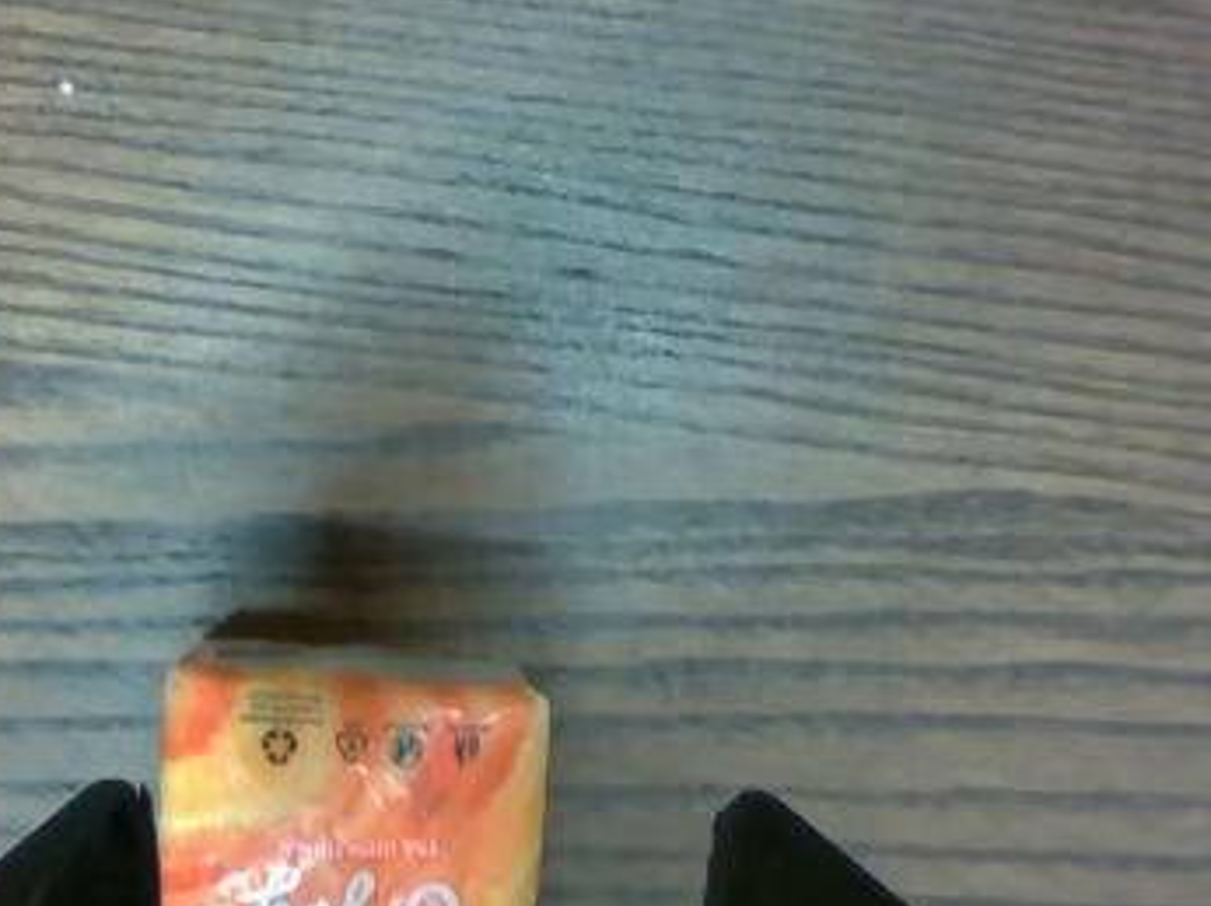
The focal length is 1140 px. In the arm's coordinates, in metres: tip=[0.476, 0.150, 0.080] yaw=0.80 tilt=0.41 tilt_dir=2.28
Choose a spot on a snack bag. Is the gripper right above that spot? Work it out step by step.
Snack bag: at (351, 753)
Going straight down, the gripper lands at: (430, 676)
Offset right in the picture: about -0.011 m
Offset up in the picture: about -0.009 m
Picture right, in the arm's axes = (cos(yaw), sin(yaw)) = (cos(0.80), sin(0.80)) = (0.697, 0.717)
Picture up, in the arm's axes = (-sin(yaw), cos(yaw)) = (-0.717, 0.697)
Move = offset right * picture right + offset up * picture up = -0.011 * (0.697, 0.717) + (-0.009) * (-0.717, 0.697) = (-0.001, -0.014) m
Goal = tip + move = (0.476, 0.150) + (-0.001, -0.014) = (0.475, 0.136) m
Length of the move = sqrt((-0.001)^2 + (-0.014)^2) = 0.014 m
Lined up (within 0.02 m)? 0.014 < 0.02, so yes
